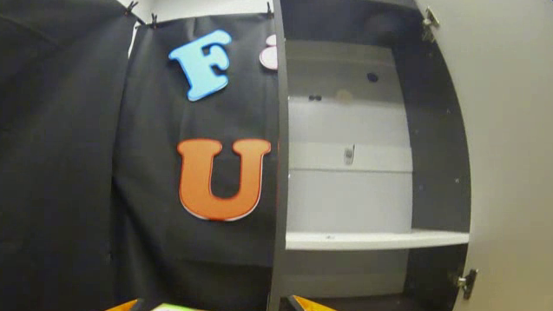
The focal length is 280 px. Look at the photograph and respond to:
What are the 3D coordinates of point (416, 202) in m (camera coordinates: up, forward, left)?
(-0.122, 0.622, -0.353)

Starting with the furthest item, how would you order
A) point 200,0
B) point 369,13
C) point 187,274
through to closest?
point 200,0 > point 187,274 > point 369,13

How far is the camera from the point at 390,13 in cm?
55.3

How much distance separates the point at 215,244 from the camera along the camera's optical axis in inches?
30.48

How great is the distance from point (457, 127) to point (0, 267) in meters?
1.163

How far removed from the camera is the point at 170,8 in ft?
5.321

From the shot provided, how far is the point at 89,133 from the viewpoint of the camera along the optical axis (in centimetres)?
77.0

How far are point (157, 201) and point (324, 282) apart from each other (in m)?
0.582

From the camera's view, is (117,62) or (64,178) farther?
(117,62)

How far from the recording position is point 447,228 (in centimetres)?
46.6

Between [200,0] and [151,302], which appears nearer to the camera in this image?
[151,302]

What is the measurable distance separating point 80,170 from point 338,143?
771 millimetres

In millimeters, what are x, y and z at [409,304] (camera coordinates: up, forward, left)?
(-358, 488, -319)

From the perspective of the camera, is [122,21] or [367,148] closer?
[367,148]

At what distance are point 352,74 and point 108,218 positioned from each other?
921 mm

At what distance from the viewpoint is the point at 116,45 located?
2.942 feet

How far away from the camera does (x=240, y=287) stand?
2.406 ft

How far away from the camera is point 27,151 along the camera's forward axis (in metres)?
0.554

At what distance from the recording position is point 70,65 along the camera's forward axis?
0.696 metres

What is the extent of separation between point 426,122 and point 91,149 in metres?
0.977

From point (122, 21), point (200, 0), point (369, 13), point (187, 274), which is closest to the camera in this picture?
point (369, 13)

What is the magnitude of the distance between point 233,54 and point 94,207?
0.817m

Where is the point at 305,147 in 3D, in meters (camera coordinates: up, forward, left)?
(0.023, 0.670, -0.070)
